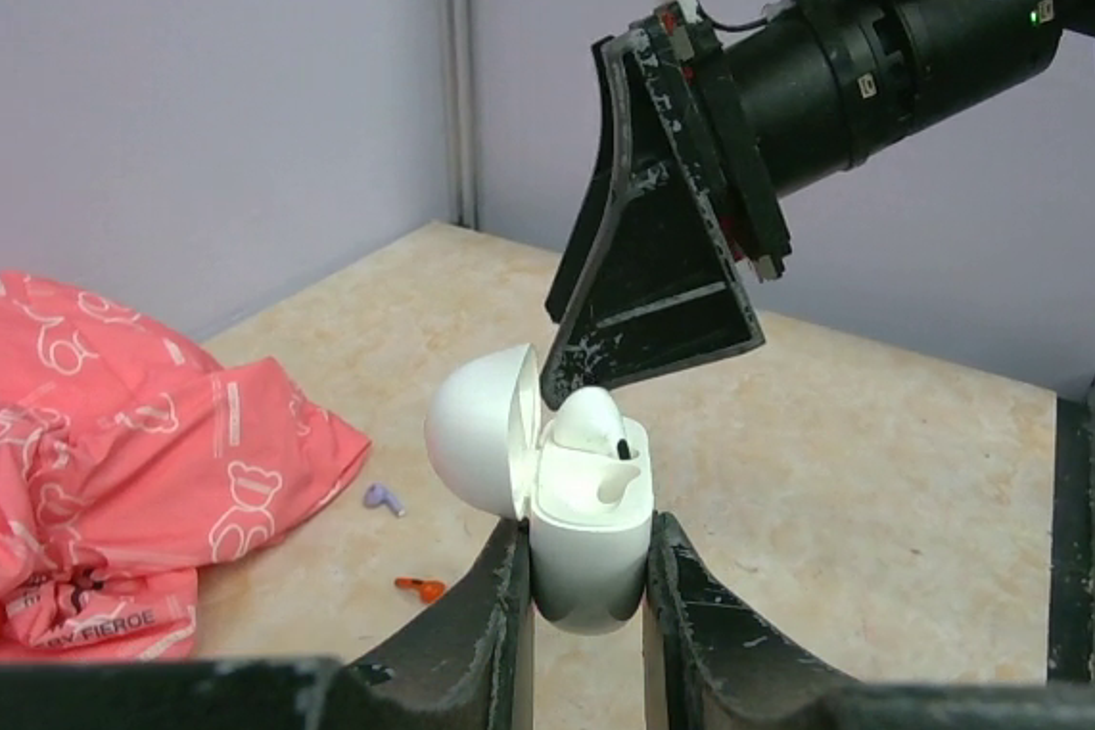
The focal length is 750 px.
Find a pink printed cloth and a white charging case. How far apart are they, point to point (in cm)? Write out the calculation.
Pink printed cloth: pixel (135, 462), depth ~ 43.3 cm
White charging case: pixel (583, 501), depth ~ 12.1 cm
Offset across the image ~ 26.5 cm
Depth offset = 43.3 - 12.1 = 31.2 cm
Total distance = sqrt(offset across the image**2 + depth offset**2) = sqrt(26.5**2 + 31.2**2) = 40.9 cm
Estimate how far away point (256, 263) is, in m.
0.71
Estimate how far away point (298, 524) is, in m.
0.50
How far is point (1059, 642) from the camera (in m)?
0.47
